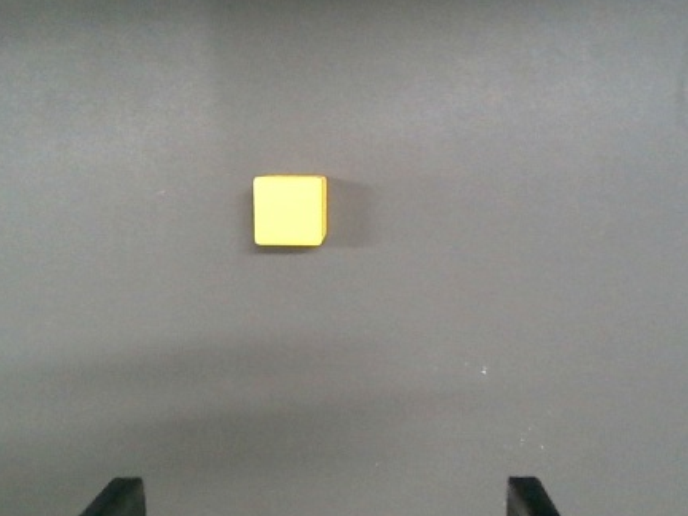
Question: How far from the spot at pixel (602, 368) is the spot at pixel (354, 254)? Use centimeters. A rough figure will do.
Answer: 23

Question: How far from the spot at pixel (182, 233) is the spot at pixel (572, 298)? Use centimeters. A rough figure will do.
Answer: 33

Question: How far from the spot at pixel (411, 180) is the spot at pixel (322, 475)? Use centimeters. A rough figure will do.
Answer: 27

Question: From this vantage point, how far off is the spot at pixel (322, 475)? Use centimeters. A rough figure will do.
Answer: 54

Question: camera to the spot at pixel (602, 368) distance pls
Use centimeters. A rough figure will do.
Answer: 52

